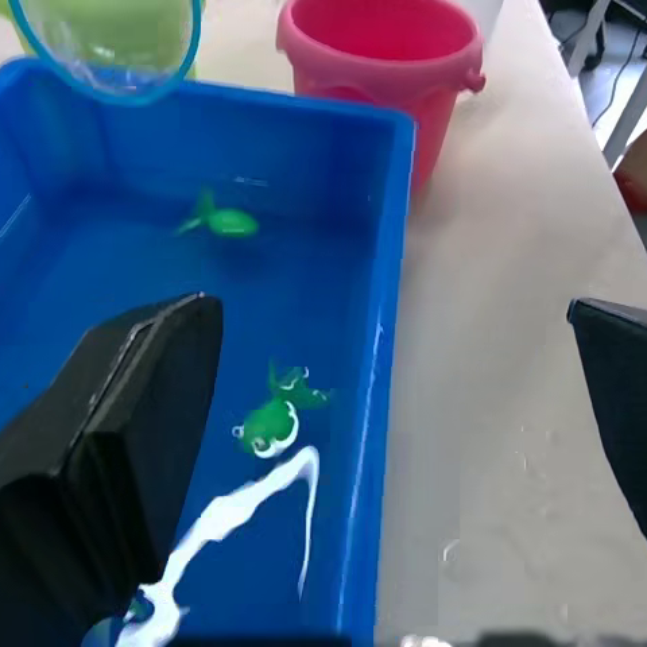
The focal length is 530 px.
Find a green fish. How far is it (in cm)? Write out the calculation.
Position in the image: (270, 430)
Edge pixels: (242, 448), (308, 372)
Span in the image = sqrt((308 - 242)^2 + (448 - 372)^2) = 101 px
Physical span ≈ 4.3 cm
Depth = focal length * physical span / span in the image = 530 * 4.3 / 101 = 22.6 cm
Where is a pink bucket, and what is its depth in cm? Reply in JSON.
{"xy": [348, 59], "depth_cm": 26.4}
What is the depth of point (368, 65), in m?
0.264
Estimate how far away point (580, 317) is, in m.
0.099
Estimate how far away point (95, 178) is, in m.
0.277
